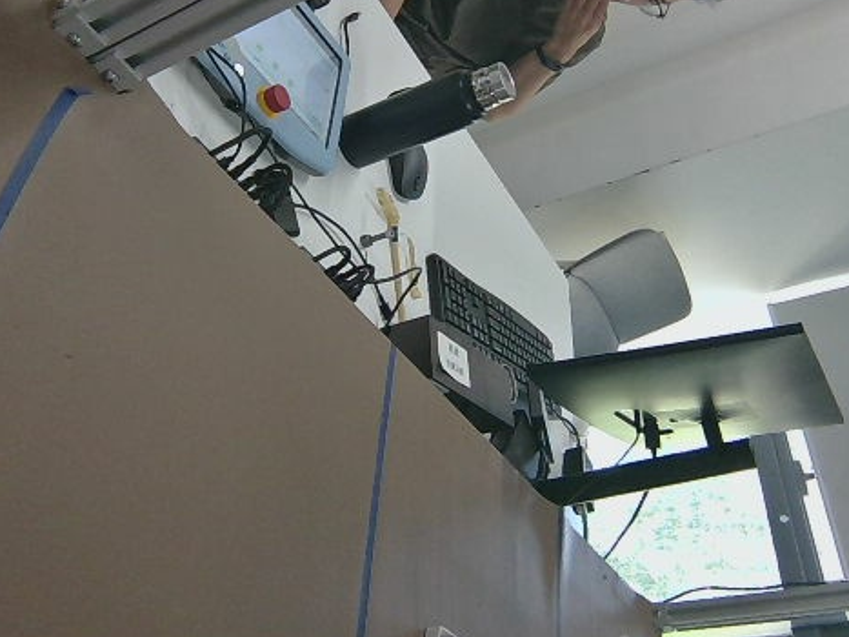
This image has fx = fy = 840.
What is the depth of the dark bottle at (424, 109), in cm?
104.2
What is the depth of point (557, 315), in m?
1.680
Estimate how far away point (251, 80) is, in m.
0.878
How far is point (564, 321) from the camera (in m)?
1.704
